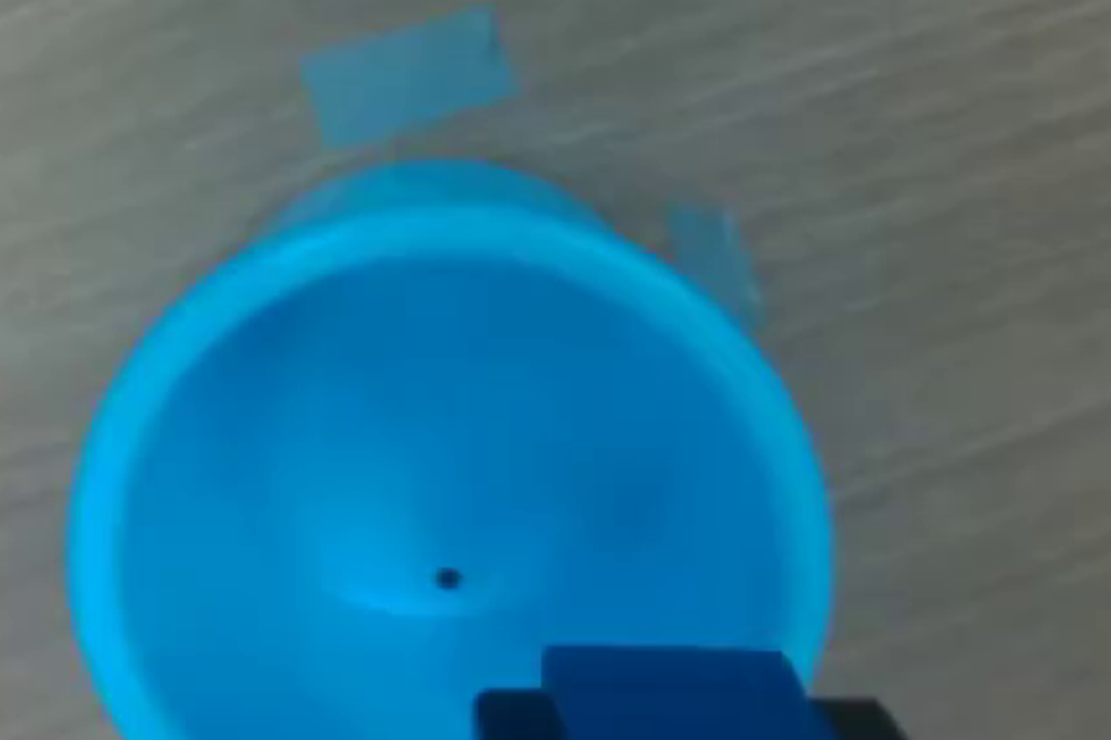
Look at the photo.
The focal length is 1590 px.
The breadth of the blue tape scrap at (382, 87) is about 1.7 centimetres.
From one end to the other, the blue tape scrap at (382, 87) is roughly 3.3 centimetres.
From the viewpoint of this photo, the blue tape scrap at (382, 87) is 26.9 centimetres away.
